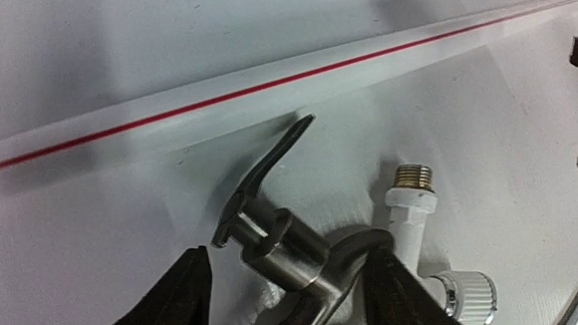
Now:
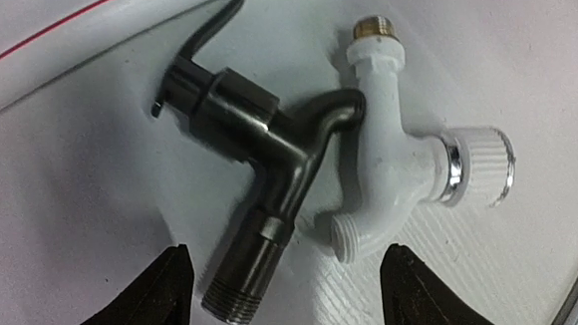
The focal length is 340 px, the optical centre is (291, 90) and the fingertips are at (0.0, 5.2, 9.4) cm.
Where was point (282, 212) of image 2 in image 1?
out of view
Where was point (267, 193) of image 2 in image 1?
[295, 316]
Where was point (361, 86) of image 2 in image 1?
[392, 229]
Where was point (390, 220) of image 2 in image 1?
out of view
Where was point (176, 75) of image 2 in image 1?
[244, 215]
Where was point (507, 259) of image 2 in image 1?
out of view
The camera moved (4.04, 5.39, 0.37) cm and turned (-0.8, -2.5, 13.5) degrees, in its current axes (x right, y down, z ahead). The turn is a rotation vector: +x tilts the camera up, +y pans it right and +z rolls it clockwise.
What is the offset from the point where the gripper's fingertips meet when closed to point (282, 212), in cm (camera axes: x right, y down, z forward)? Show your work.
In image 1: out of view, so can't triangulate
Depth by eye ~ 11.8 cm
Right of the camera ~ -0.3 cm
Down from the camera ~ 4.4 cm
From the fingertips = (right, down, depth) - fingertips = (-0.3, 4.4, 11.8) - (0.0, 5.2, 9.4) = (-0.3, -0.8, 2.4) cm
Between the fingers? no
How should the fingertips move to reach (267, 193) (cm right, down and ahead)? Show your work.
In image 1: (295, 316)
Lens distortion: too large to triangulate
Depth by eye ~ 12.2 cm
Right of the camera = (x - centre x) * depth / focal length = (267 - 291) * 12.2 / 340 = -0.9 cm
Down from the camera = (y - centre y) * depth / focal length = (193 - 90) * 12.2 / 340 = 3.7 cm
From the fingertips = (right, down, depth) - fingertips = (-0.9, 3.7, 12.2) - (0.0, 5.2, 9.4) = (-0.9, -1.5, 2.8) cm
Between the fingers? no
